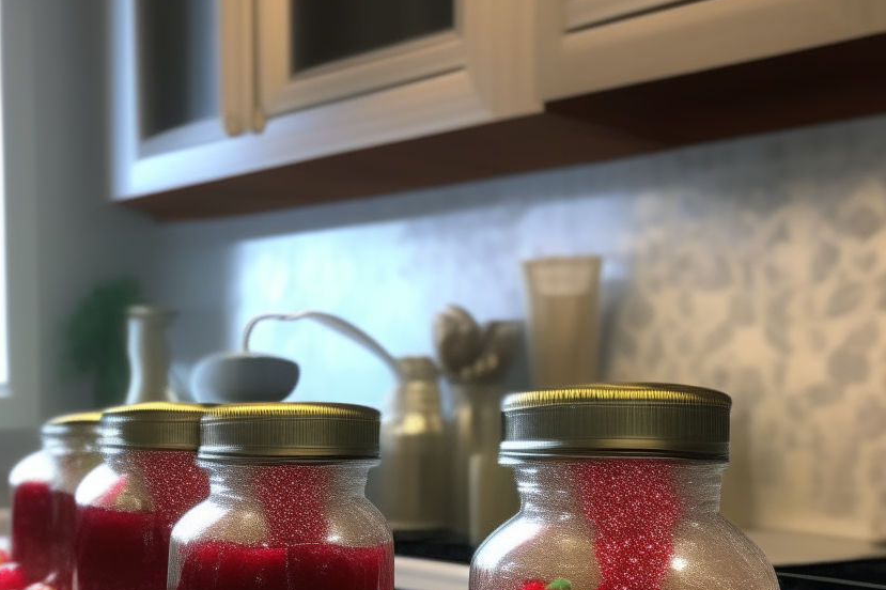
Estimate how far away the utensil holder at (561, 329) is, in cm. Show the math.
Edge pixels: (559, 256), (570, 385)
True span ≈ 20.0 cm
Span in the image = √((570 - 559)² + (385 - 256)²) = 129 px
Focal length ≈ 1180 px
Distance from the camera = focal length × true span / span in the image = 1180 × 20.0 / 129 = 182.9 cm
